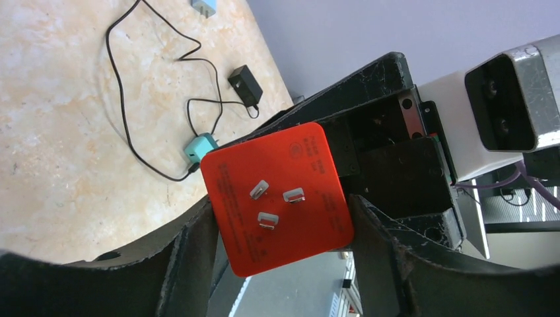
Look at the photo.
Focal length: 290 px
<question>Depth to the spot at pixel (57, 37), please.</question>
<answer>around 0.320 m</answer>
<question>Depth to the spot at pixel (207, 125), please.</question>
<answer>around 0.502 m</answer>
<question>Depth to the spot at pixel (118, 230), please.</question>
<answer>around 0.342 m</answer>
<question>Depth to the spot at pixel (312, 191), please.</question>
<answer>around 0.119 m</answer>
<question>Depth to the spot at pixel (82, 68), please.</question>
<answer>around 0.338 m</answer>
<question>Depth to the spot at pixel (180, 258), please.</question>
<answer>around 0.074 m</answer>
